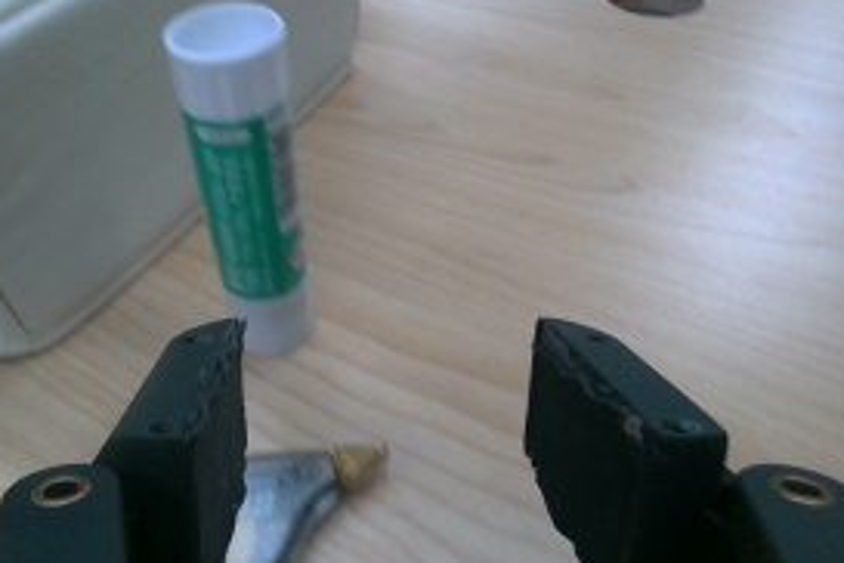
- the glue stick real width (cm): 2
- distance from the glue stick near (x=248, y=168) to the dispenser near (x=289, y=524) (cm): 8
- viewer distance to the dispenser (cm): 16
